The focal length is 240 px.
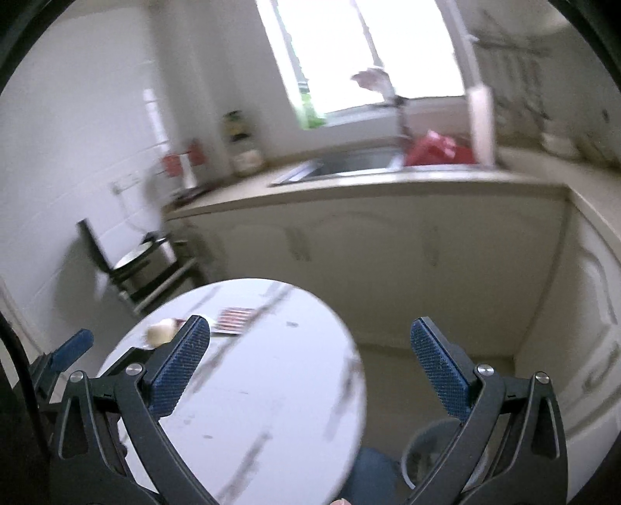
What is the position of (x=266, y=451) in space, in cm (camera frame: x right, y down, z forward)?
(-4.6, 22.9, 20.1)

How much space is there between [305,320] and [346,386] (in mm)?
143

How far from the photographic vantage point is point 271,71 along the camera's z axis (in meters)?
1.01

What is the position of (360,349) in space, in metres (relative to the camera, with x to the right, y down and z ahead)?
(0.244, 0.449, 1.022)

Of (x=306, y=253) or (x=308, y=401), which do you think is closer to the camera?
(x=308, y=401)

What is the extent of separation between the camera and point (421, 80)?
32.39 inches

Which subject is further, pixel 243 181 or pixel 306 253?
pixel 243 181

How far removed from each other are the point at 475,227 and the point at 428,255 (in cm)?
16.4

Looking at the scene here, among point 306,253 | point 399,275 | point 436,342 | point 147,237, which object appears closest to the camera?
point 436,342

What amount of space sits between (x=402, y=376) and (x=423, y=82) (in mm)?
1323

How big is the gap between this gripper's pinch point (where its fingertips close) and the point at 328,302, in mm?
818

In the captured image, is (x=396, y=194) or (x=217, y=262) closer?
(x=396, y=194)

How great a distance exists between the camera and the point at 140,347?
405 millimetres

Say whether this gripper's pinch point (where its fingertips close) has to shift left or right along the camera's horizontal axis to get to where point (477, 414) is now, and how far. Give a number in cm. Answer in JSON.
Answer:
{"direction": "right", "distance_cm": 4.8}

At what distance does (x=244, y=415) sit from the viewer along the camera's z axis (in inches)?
9.88

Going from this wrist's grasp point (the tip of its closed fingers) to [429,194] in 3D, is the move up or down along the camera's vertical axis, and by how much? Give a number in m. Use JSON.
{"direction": "up", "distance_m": 0.180}

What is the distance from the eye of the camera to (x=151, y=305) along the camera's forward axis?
2.929 ft

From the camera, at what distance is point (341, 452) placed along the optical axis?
0.605 ft

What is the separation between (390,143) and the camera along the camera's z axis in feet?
3.32

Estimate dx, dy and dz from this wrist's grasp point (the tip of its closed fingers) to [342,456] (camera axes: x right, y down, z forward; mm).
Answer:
(35, 176, 51)

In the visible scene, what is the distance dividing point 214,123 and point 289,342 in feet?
4.35

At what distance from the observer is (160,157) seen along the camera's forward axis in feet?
3.79

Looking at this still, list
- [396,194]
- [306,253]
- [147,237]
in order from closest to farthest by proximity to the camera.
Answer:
[396,194] < [306,253] < [147,237]

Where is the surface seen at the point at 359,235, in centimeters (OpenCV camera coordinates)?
(15.6, -4.8, 69.9)

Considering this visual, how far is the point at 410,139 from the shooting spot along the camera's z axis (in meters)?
0.86

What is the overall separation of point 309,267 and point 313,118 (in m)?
0.82

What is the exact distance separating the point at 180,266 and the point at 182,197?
1.391 feet
